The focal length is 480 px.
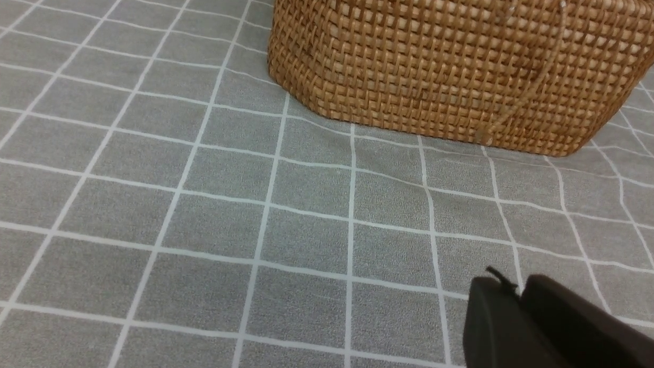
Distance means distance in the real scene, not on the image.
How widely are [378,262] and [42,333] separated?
0.152 m

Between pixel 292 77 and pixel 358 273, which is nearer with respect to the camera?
pixel 358 273

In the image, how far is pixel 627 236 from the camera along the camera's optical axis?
30.4 centimetres

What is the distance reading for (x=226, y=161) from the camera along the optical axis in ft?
0.902

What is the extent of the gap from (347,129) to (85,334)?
0.197 metres

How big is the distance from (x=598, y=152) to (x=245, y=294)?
29.3 cm

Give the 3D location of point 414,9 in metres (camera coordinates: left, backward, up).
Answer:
(-0.050, -0.274, 0.099)

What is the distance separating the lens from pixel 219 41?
0.358 m

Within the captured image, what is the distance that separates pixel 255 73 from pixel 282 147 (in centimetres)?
7.6

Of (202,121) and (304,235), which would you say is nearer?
(304,235)

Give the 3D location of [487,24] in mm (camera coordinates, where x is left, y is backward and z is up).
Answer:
(-92, -279, 92)

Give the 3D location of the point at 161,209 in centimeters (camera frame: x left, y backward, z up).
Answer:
(8.4, -24.2, -1.3)

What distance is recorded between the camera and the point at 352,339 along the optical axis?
0.703 ft

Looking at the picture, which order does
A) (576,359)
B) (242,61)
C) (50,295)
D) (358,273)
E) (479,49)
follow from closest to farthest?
(576,359)
(50,295)
(358,273)
(479,49)
(242,61)

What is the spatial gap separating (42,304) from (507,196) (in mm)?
260

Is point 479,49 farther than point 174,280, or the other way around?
point 479,49

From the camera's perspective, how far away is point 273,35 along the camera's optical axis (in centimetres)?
32.8

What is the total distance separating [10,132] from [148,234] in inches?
3.95

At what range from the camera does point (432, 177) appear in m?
0.303

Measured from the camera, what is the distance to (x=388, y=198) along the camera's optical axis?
11.12 inches

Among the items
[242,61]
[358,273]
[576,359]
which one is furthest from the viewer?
[242,61]

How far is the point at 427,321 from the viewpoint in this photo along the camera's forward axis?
229mm

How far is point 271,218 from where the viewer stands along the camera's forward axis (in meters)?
0.253
